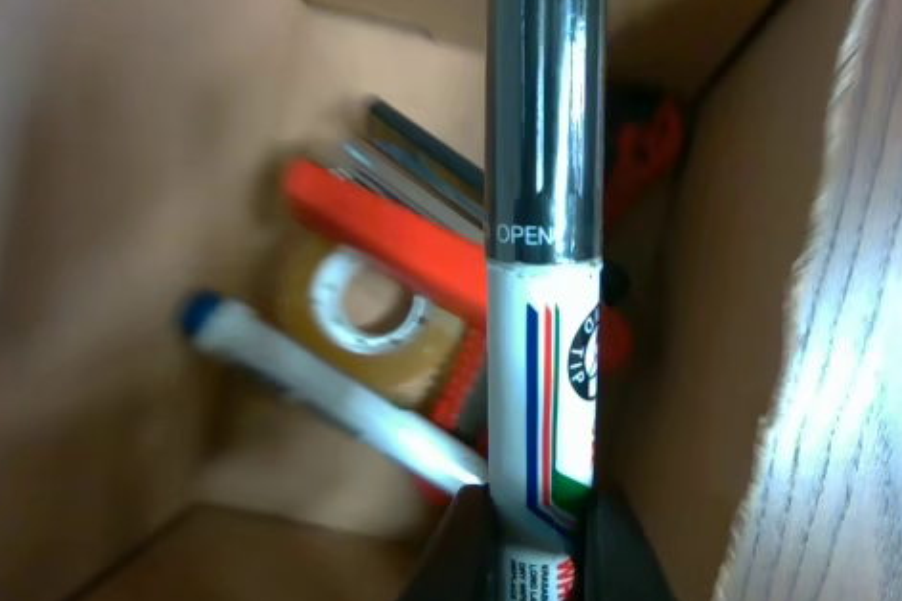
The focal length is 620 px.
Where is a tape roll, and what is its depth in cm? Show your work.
Location: (395, 356)
Opposite edges: (283, 270), (441, 368)
Size in pixels = √((441 − 283)² + (368 − 270)²) = 186 px
True size ≈ 5.9 cm
Depth = focal length × true size ÷ size in pixels = 620 × 5.9 ÷ 186 = 19.7 cm
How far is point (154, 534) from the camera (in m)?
0.201
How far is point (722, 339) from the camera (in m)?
0.141
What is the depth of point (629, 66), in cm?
19.1
